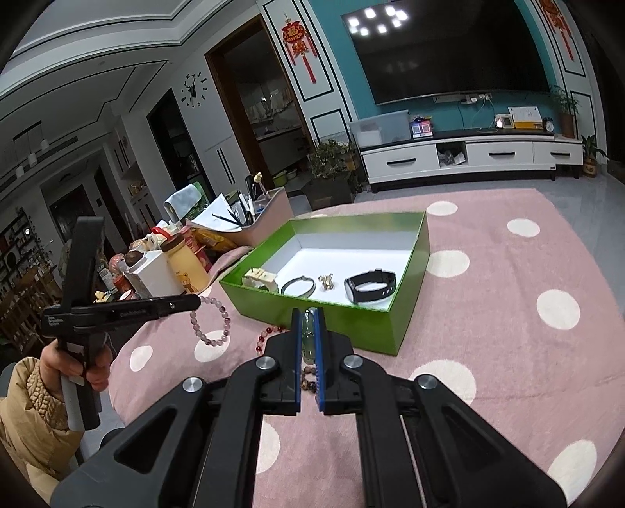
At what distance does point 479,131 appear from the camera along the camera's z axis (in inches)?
52.71

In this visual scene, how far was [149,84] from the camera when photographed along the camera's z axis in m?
2.31

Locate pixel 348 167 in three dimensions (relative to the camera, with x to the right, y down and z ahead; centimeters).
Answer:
(34.2, -76.3, 200.9)

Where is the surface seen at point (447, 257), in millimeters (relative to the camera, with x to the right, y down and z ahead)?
(216, 6, 334)

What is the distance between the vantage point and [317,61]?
1.66m

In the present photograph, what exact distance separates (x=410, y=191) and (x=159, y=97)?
364.7cm

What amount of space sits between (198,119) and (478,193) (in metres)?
3.22

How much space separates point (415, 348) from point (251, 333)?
9.27 inches

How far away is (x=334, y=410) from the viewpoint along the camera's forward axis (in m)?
0.07

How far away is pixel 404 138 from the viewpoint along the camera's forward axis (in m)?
1.58

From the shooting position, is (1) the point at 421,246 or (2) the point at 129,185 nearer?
(1) the point at 421,246

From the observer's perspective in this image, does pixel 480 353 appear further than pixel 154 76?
No

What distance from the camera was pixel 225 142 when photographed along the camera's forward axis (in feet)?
8.58

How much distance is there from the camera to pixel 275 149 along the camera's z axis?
3.31 meters

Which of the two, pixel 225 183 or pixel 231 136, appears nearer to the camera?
pixel 231 136

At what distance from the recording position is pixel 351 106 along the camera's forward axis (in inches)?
72.05

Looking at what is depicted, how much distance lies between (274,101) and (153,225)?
10.111 ft
